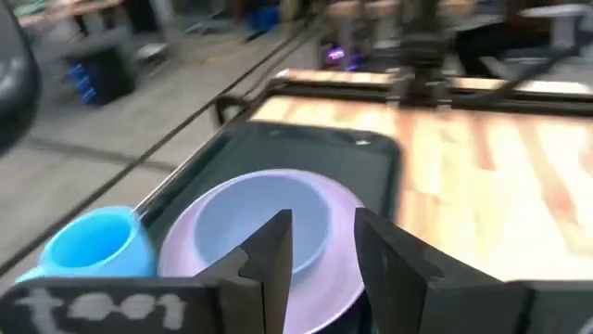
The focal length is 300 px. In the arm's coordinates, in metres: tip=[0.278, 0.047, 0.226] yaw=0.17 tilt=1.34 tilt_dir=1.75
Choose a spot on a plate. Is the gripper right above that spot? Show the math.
Plate: at (324, 275)
Where the gripper would land: below the picture
Error right in the picture ≈ 0.009 m
Error up in the picture ≈ 0.139 m
Picture right, in the arm's axes = (cos(yaw), sin(yaw)) = (cos(0.17), sin(0.17)) = (0.986, 0.169)
Picture up, in the arm's axes = (-sin(yaw), cos(yaw)) = (-0.169, 0.986)
Move = error right × picture right + error up × picture up = 0.009 × (0.986, 0.169) + 0.139 × (-0.169, 0.986) = (-0.015, 0.139) m
Target = tip + move = (0.278, 0.047) + (-0.015, 0.139) = (0.263, 0.186) m
Distance to move = √((-0.015)² + 0.139²) = 0.140 m
Lined up (within 0.02 m)? 0.140 ≥ 0.02, so no
